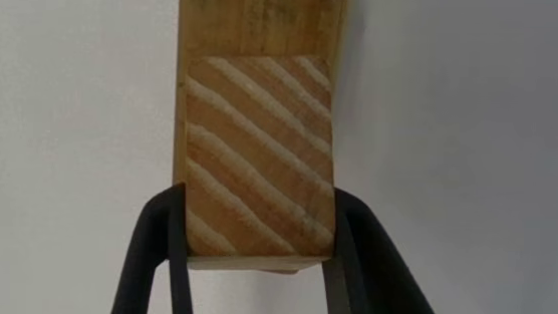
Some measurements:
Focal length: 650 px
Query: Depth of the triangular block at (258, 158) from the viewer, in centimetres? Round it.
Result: approx. 11 cm
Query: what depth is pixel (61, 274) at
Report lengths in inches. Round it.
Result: approx. 8 in
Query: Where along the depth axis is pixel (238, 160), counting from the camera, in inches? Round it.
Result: approx. 4 in
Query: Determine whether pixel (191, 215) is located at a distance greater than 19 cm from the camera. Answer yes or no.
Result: no
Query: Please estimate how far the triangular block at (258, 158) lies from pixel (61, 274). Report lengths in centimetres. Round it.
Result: approx. 12 cm
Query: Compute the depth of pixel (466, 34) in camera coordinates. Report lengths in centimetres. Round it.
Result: approx. 16 cm
